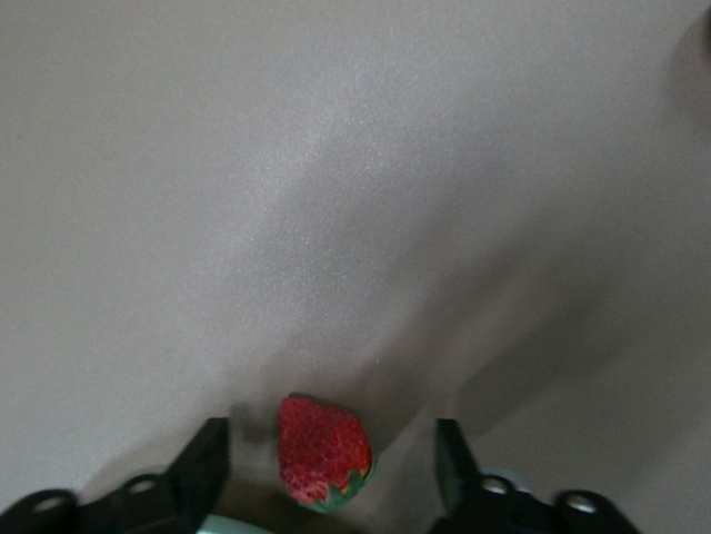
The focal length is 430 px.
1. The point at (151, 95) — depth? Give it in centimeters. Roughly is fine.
Around 15 cm.
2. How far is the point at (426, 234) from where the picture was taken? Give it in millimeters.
Around 146 mm.
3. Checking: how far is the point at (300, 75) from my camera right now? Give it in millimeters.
Around 143 mm.
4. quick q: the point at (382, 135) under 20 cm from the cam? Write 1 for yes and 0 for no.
1
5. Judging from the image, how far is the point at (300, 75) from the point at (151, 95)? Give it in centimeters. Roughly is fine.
Around 5 cm.
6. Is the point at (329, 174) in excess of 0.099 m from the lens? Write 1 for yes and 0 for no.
1
